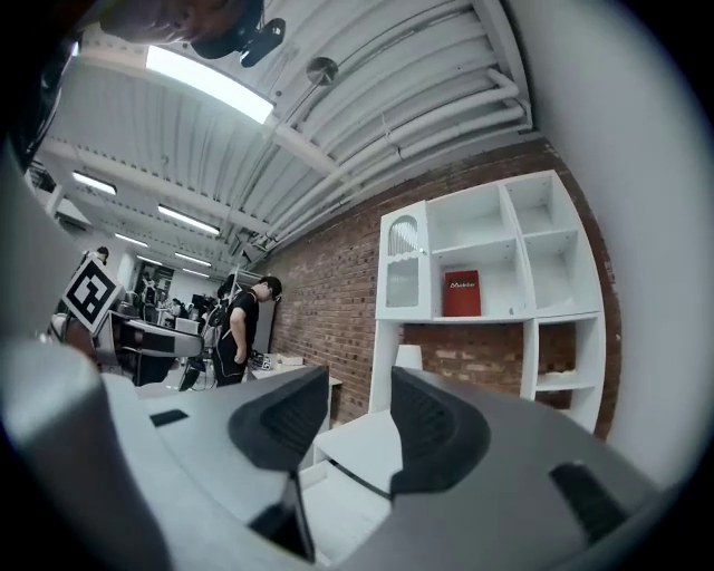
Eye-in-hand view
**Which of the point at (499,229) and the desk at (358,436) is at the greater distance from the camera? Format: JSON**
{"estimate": "point at (499,229)"}

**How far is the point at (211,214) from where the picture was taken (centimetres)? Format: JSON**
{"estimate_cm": 268.0}

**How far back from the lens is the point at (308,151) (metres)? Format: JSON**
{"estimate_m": 1.469}

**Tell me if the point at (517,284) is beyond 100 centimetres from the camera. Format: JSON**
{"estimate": false}

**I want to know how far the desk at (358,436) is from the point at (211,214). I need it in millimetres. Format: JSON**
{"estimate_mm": 4238}

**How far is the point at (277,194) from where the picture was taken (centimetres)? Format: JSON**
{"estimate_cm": 227.4}

